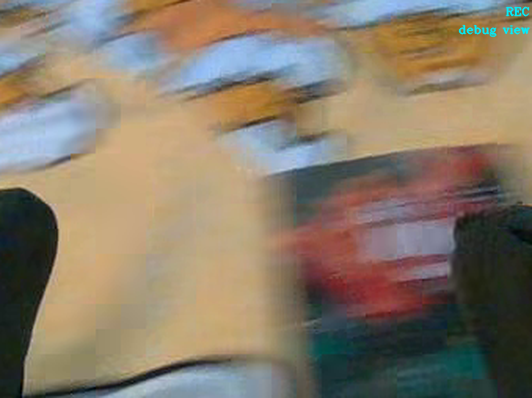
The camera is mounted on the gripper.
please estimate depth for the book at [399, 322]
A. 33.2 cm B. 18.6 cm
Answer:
A
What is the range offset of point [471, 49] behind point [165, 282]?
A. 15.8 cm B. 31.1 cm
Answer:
A
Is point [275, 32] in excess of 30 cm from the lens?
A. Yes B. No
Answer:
A
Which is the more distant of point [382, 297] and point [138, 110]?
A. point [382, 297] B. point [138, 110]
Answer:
B
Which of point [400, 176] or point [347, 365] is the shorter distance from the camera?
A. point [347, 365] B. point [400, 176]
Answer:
A
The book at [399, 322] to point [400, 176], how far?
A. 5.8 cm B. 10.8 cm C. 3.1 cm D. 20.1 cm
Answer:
B
